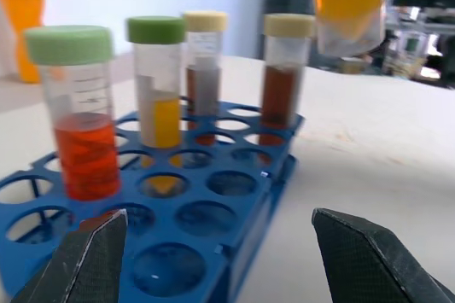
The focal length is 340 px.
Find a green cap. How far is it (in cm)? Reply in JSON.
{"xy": [62, 44], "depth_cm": 12.5}
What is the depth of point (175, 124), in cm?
21.6
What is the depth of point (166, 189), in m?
0.185
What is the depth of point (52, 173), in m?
0.186
